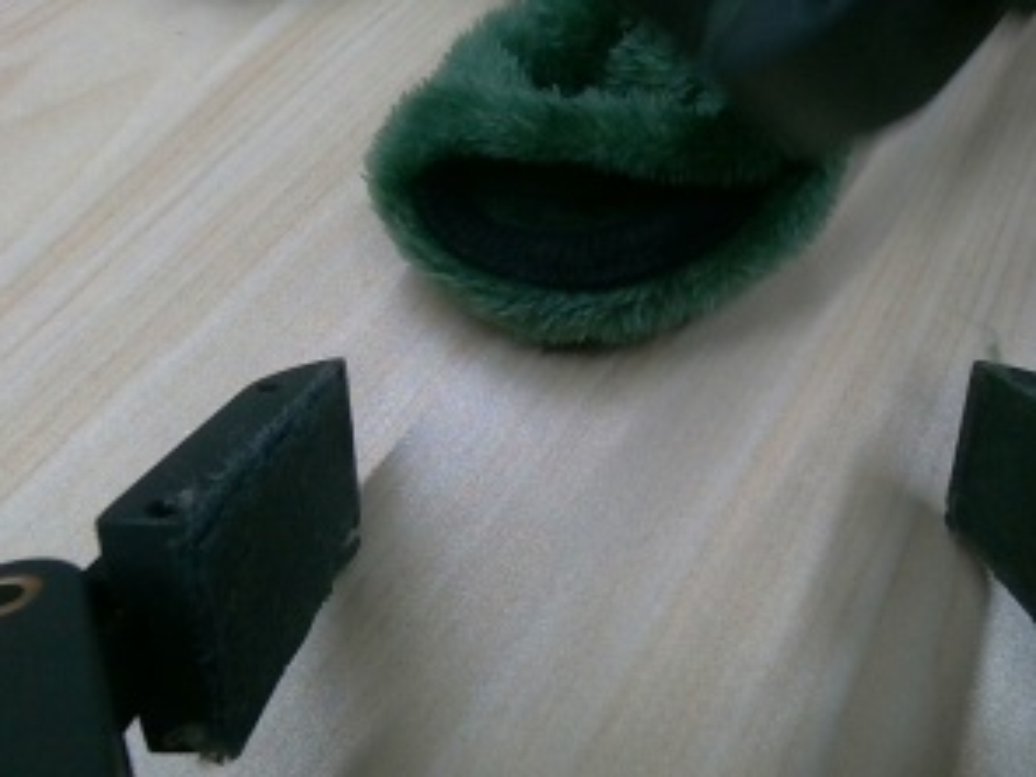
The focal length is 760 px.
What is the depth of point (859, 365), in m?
0.114
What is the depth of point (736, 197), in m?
0.104
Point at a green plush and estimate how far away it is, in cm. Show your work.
Position in the image: (586, 197)
Edge pixels: (436, 75), (737, 291)
Size in the image = sqrt((737 - 436)^2 + (291 - 75)^2) = 370 px
Real size: about 5.1 cm
Depth = focal length * real size / size in the image = 760 * 5.1 / 370 = 10.5 cm
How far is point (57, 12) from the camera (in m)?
0.151
